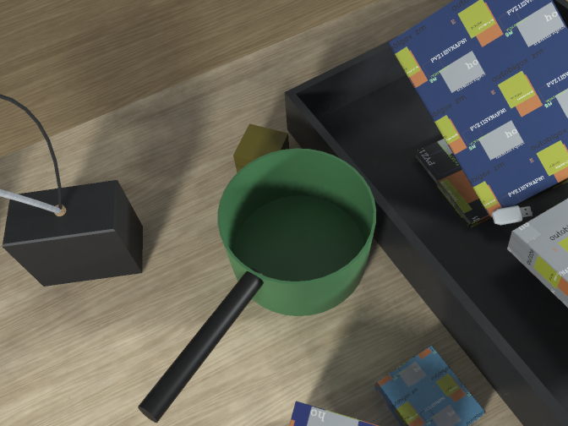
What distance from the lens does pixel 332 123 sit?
0.78 m

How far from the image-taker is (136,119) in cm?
80.5

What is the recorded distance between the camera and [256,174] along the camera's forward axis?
653mm

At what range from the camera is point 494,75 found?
0.62 meters

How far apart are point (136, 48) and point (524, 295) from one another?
1584 millimetres

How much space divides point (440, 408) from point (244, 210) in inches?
12.20

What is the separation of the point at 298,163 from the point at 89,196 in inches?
9.56

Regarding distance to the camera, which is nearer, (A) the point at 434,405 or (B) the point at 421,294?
(A) the point at 434,405

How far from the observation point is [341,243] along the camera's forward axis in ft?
2.22

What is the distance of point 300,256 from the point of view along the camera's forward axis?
2.198 ft

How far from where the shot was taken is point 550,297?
629mm

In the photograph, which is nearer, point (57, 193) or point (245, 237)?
point (57, 193)

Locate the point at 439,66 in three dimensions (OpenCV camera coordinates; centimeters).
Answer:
(17.2, -16.3, 62.6)

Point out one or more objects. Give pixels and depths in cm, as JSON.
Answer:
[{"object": "plug", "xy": [510, 215], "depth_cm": 64.8}, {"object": "book", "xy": [509, 95], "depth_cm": 62.5}, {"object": "box", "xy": [428, 393], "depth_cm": 56.0}, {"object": "pot", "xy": [282, 240], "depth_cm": 68.3}]

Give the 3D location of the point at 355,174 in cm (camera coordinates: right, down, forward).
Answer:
(7.9, -4.3, 62.0)

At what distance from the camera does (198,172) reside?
0.75 meters

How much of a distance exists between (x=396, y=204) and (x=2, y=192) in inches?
17.65
